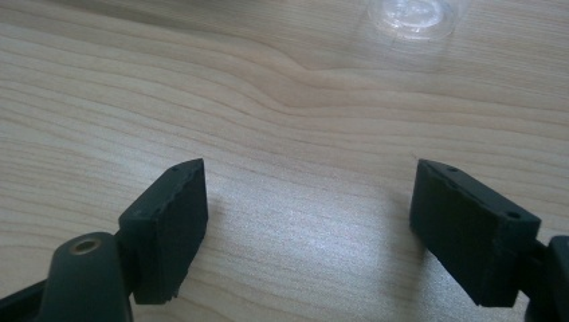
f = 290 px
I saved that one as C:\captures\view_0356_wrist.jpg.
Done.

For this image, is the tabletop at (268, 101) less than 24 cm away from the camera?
yes
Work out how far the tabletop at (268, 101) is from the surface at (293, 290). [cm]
7.9
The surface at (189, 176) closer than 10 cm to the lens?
yes
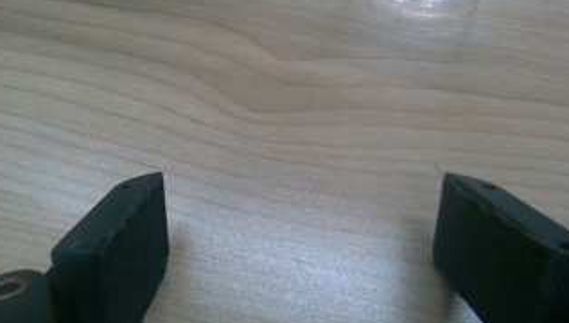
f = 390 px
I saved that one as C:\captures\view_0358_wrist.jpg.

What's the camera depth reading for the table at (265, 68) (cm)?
13.9
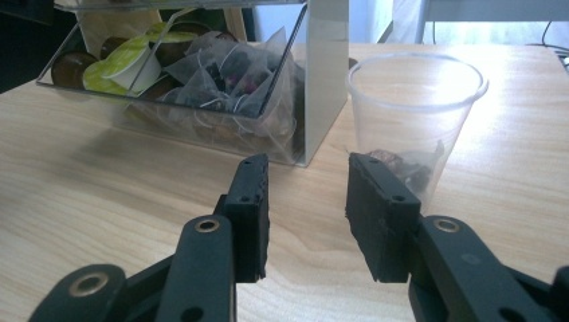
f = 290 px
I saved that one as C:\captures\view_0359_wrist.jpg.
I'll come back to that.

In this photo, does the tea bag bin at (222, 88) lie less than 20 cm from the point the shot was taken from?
no
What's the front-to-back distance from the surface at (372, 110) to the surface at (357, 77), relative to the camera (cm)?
2.7
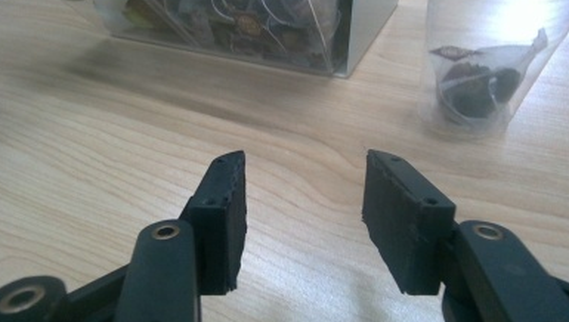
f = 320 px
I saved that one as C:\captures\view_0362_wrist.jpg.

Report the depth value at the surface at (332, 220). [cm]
15.1
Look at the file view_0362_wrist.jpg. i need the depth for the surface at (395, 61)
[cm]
23.0
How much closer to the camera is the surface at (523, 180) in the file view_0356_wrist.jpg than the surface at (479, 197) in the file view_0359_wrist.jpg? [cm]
9.2
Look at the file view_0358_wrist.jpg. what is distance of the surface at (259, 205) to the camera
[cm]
11.2
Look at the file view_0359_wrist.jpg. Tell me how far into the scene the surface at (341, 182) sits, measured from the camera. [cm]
23.2
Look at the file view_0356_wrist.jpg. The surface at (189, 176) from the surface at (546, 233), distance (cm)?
12.2
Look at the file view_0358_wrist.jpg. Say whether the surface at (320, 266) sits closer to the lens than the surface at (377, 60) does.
yes
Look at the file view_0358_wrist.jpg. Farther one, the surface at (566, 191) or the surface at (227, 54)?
surface at (227, 54)
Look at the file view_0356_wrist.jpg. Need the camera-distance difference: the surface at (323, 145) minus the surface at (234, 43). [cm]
-3.0
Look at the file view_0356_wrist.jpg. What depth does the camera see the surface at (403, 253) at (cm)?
9.9
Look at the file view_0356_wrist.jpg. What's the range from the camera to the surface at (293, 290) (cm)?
9.4
